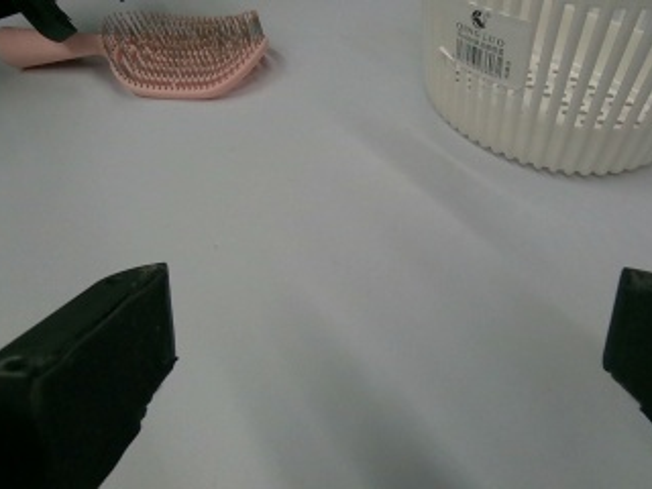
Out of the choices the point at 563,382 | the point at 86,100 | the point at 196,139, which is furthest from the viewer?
the point at 86,100

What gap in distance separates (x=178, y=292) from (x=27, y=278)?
0.085 m

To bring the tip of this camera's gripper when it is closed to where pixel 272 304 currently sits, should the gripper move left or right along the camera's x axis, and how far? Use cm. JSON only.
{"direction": "left", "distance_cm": 3.7}

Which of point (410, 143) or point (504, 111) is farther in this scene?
point (410, 143)

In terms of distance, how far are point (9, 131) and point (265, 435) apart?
29.4 cm

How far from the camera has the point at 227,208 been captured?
238mm

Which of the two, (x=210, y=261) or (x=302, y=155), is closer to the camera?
(x=210, y=261)

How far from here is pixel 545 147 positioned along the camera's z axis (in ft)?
0.684

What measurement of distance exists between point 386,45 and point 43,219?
247 mm

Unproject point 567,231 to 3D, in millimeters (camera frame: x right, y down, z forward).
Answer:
(110, -6, 196)

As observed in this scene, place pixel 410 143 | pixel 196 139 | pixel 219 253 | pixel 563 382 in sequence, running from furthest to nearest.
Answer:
1. pixel 196 139
2. pixel 410 143
3. pixel 219 253
4. pixel 563 382

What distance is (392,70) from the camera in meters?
0.295

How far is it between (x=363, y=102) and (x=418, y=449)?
20.4cm

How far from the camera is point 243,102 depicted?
29.8 centimetres

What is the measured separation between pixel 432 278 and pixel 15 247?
221mm

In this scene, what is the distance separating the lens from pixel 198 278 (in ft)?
0.696

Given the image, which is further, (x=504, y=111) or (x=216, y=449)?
(x=504, y=111)

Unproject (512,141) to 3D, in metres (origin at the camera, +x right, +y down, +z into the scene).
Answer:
(0.093, -0.051, 0.215)

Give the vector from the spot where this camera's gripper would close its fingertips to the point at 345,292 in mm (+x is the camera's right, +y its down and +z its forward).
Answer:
(-5, 15, 83)

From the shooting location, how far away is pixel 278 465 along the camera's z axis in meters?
0.156

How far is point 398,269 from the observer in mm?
198

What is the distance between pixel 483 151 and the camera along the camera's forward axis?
235 mm

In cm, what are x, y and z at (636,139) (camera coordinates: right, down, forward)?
(14.1, -4.8, 19.4)

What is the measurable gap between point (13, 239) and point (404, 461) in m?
0.234

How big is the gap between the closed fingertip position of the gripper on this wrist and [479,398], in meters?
0.080

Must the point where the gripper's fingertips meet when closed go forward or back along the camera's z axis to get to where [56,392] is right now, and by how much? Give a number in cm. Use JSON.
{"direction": "back", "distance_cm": 5.2}

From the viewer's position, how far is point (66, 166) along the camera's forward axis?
28.3cm
